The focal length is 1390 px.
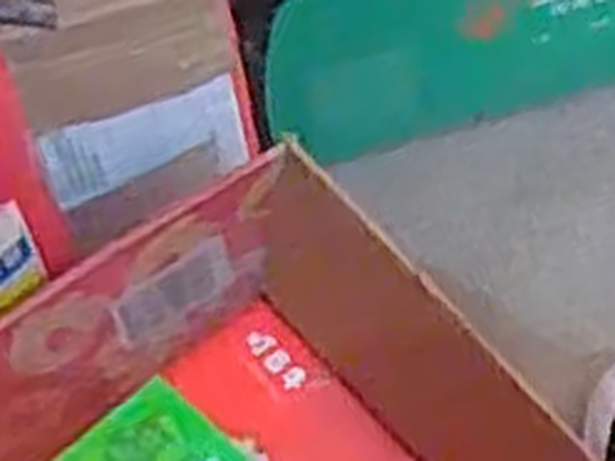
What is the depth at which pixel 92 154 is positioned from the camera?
957 millimetres

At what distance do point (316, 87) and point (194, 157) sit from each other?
0.368 ft

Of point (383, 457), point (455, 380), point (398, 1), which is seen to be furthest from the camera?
point (398, 1)

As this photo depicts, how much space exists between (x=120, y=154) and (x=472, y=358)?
1.008ft

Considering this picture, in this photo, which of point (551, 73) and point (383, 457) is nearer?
point (383, 457)

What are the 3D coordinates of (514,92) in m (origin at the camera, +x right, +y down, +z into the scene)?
(0.161, -0.107, 1.076)

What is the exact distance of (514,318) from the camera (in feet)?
3.472

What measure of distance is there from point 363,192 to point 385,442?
28.2 cm

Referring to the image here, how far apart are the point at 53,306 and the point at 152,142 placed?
0.574ft

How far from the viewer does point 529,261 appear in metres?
1.082

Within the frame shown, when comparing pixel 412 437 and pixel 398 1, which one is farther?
pixel 398 1

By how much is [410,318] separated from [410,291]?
0.022 m

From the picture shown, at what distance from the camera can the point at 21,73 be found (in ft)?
2.922

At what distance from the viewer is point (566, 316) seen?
3.465ft

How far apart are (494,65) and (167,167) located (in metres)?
0.261

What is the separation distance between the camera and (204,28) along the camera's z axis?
89.2 cm

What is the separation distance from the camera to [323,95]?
1048 millimetres

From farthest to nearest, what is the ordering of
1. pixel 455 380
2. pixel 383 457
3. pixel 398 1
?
pixel 398 1 → pixel 383 457 → pixel 455 380

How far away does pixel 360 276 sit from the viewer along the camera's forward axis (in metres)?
0.848

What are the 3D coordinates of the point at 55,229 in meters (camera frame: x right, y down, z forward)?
(-0.146, -0.002, 0.848)

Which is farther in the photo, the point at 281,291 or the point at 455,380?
the point at 281,291

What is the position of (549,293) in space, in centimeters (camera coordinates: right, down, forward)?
(18.6, 4.9, 106.7)

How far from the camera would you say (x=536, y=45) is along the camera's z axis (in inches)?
41.08
